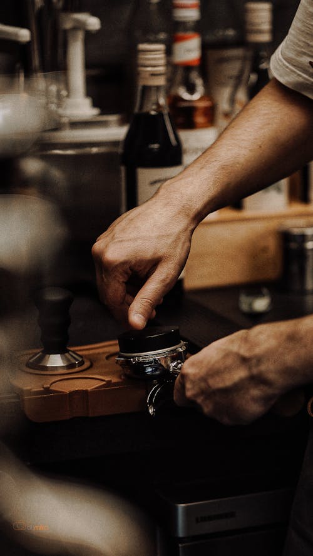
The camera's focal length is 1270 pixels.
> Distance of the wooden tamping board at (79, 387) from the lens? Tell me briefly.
Looks like 4.1 feet.
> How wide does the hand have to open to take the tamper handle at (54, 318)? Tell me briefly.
0.1 feet wide.
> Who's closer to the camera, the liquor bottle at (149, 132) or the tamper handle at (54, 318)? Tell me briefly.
That would be the tamper handle.
